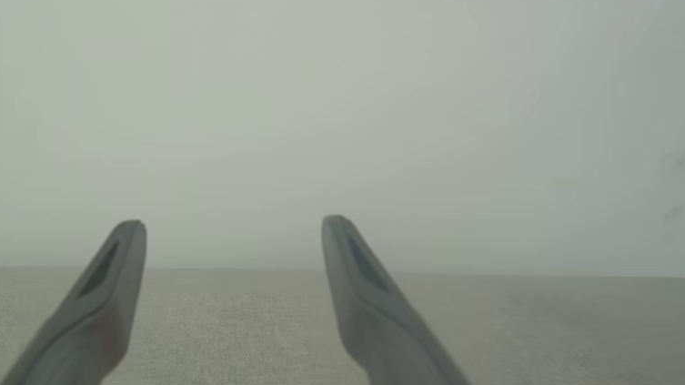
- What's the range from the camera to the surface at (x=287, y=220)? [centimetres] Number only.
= 66.2
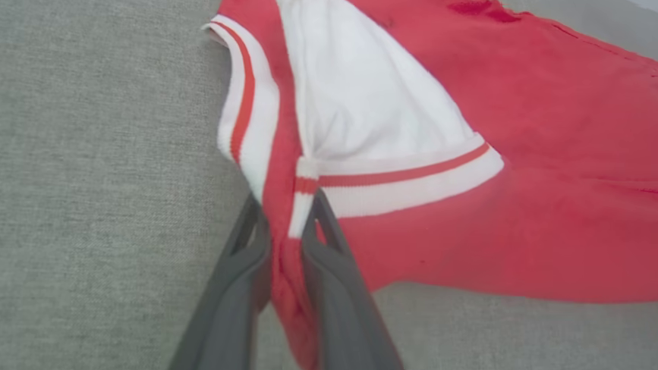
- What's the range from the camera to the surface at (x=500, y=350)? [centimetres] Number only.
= 20.8
